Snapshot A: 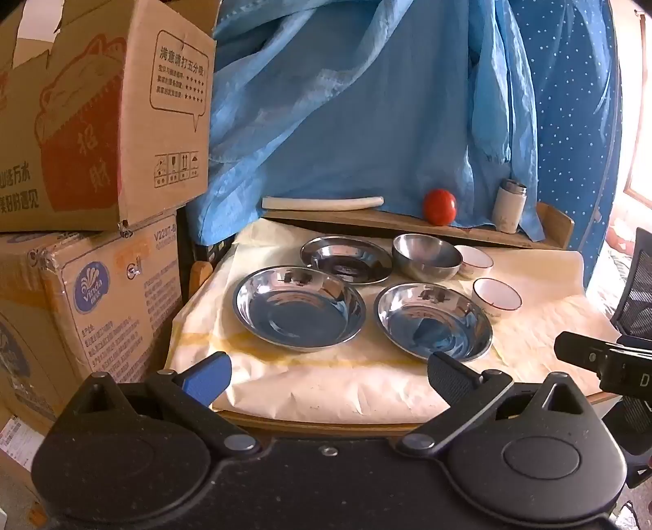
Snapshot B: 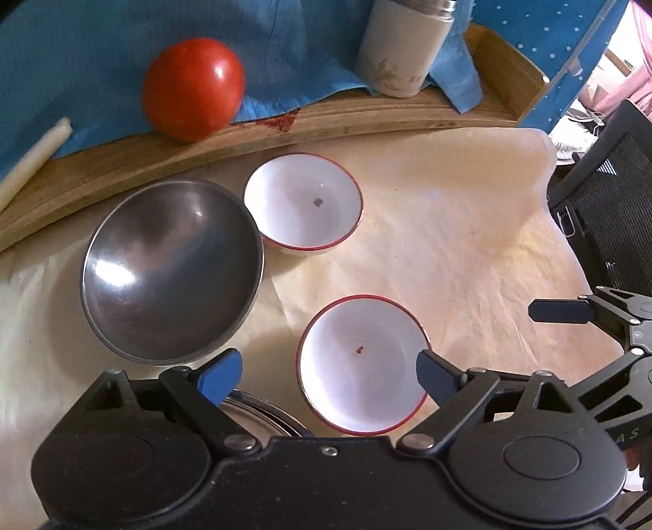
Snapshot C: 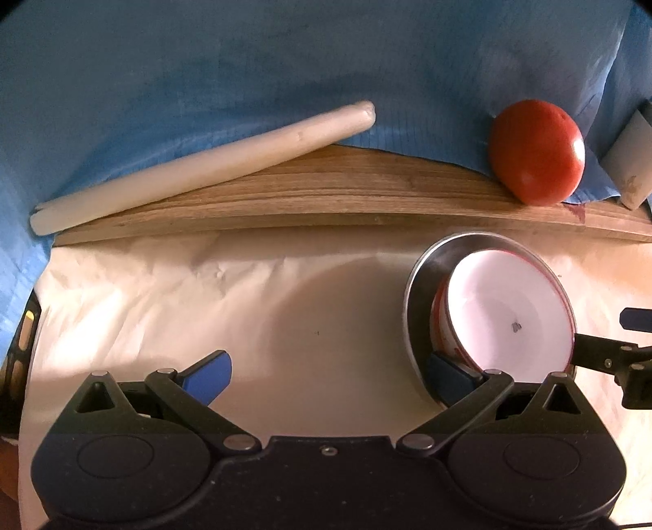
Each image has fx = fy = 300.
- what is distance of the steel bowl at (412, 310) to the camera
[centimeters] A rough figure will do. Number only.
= 15
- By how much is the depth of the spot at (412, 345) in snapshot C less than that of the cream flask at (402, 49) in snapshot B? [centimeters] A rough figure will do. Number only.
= 4
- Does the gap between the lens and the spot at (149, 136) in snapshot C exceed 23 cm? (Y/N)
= N.
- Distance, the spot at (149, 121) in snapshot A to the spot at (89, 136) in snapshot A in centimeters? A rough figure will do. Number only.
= 5
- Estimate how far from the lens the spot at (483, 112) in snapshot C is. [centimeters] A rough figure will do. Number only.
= 16
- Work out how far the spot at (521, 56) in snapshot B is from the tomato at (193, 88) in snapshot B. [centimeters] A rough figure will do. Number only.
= 34
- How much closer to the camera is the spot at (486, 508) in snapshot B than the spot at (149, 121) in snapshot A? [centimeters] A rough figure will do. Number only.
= 16
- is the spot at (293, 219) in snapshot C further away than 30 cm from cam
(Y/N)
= N.
